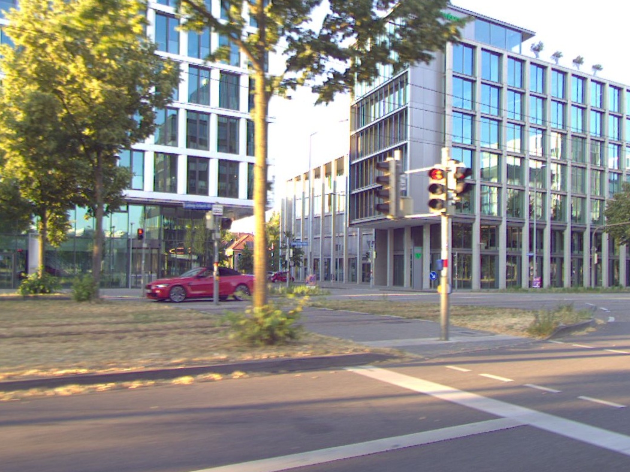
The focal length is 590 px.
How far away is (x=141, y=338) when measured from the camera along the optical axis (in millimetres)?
9237

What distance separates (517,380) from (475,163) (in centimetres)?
5832

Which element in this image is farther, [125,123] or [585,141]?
[585,141]

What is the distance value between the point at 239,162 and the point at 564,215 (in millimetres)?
42795

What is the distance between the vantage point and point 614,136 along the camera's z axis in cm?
7890

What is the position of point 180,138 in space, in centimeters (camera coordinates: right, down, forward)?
(-1032, -715, 4463)

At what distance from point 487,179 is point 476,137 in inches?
176

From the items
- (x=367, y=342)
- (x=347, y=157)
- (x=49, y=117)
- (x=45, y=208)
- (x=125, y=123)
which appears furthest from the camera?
(x=347, y=157)

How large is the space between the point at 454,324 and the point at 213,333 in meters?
5.66

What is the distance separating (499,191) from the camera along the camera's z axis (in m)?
65.4

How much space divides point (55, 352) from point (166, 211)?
3981 cm

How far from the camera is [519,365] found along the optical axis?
851cm

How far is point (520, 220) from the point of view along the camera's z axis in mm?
67448

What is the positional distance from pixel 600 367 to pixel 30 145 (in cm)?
1681

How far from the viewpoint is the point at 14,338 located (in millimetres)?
9293

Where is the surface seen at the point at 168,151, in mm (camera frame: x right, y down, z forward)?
(-11178, -6203, 44362)

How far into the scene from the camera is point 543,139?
69.9 m

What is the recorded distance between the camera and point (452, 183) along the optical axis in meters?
11.1

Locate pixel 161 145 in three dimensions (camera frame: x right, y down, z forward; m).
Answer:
(-11.58, -6.57, 43.75)

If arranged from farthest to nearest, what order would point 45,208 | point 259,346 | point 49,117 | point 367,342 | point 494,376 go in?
point 45,208 → point 49,117 → point 367,342 → point 259,346 → point 494,376

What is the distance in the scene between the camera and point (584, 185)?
7400cm

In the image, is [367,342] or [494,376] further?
[367,342]

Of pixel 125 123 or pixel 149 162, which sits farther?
pixel 149 162
